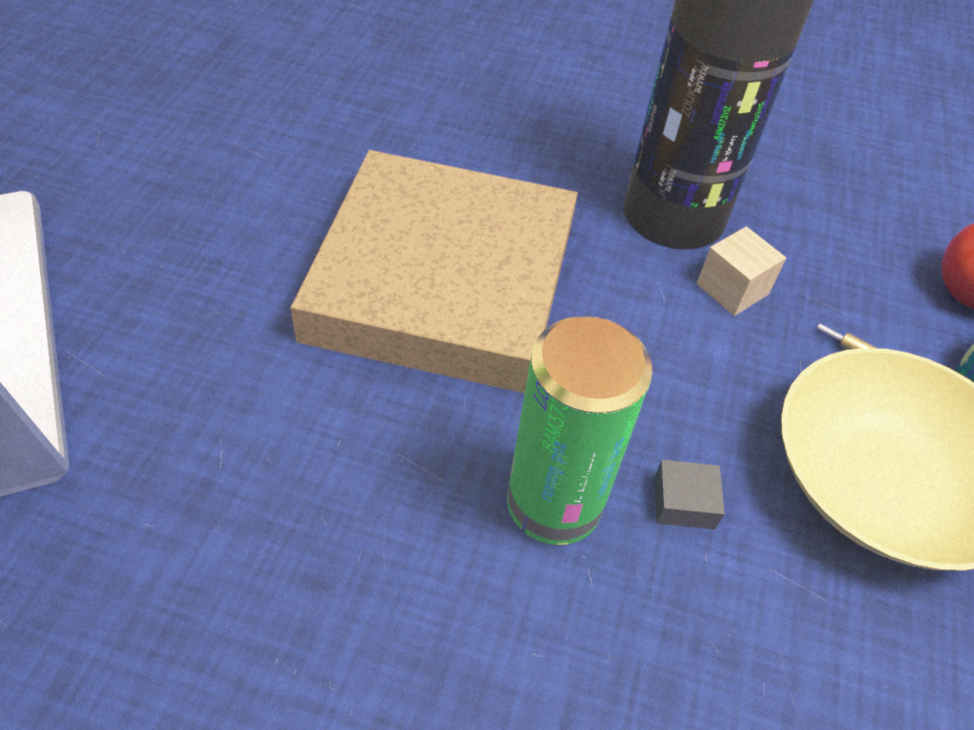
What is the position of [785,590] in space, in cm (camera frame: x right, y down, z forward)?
(15.8, 12.0, 45.9)

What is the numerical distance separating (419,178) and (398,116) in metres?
0.120

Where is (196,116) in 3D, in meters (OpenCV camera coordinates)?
(-0.224, -0.192, 0.666)

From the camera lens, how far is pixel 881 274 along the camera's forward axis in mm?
610

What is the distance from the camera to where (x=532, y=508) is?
1.444ft

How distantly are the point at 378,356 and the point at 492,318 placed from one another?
7.5cm

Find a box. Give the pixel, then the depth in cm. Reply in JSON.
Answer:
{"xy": [438, 270], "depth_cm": 53.7}

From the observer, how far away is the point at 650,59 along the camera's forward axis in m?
0.755

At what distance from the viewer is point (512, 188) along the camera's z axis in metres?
0.588

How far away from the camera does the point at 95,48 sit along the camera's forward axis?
0.711 m

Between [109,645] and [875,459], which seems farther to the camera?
[875,459]

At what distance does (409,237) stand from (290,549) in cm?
21.1

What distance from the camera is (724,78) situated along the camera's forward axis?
1.650ft

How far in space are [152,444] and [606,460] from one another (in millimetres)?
259

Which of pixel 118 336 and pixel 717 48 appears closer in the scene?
pixel 717 48

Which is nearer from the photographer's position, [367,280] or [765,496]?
[765,496]

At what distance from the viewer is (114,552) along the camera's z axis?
447mm

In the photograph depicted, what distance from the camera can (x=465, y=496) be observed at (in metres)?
0.480
